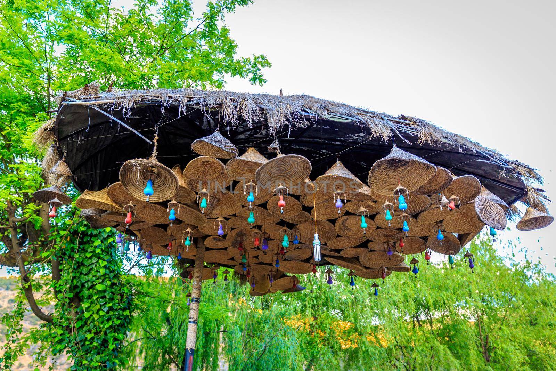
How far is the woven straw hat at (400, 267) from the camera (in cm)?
551.2
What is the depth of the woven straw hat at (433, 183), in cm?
338.5
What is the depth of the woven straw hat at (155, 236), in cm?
478.9
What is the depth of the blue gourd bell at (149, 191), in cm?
296.5
